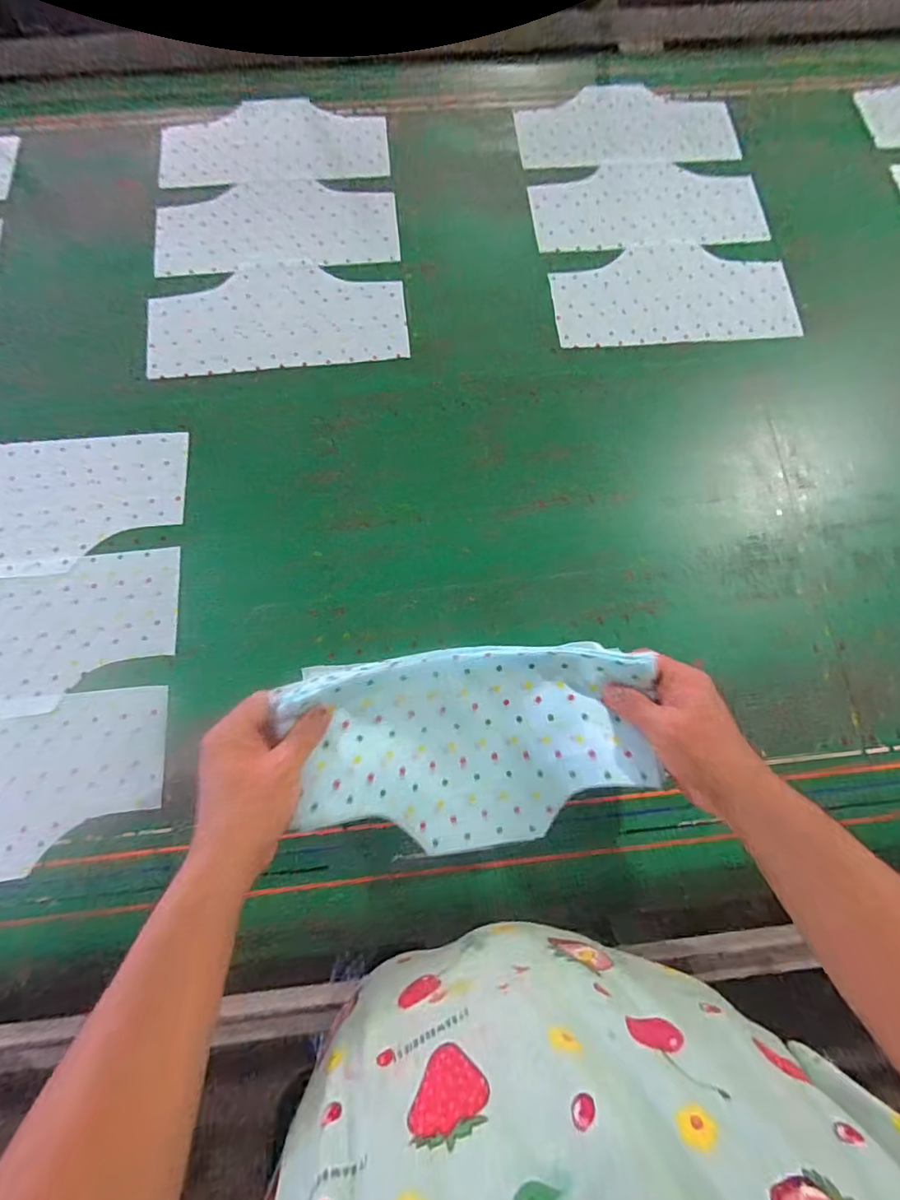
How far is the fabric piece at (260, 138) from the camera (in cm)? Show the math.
Opposite edges: (160, 147), (387, 135)
True span ≈ 33.1 cm
Span in the image = √((387 − 160)² + (147 − 135)²) = 227 px
Focal length ≈ 520 px
Distance = focal length × true span ÷ span in the image = 520 × 33.1 ÷ 227 = 75.8 cm
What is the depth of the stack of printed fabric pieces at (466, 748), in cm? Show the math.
Opposite edges: (274, 730), (655, 676)
True span ≈ 32.8 cm
Span in the image = √((655 − 274)² + (730 − 676)²) = 385 px
Distance = focal length × true span ÷ span in the image = 520 × 32.8 ÷ 385 = 44.3 cm
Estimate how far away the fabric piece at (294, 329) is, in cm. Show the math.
Opposite edges: (147, 329), (405, 307)
True span ≈ 33.2 cm
Span in the image = √((405 − 147)² + (329 − 307)²) = 259 px
Distance = focal length × true span ÷ span in the image = 520 × 33.2 ÷ 259 = 66.7 cm
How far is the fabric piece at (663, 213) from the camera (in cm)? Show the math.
Opposite edges: (530, 212), (759, 200)
True span ≈ 32.4 cm
Span in the image = √((759 − 530)² + (212 − 200)²) = 229 px
Distance = focal length × true span ÷ span in the image = 520 × 32.4 ÷ 229 = 73.6 cm
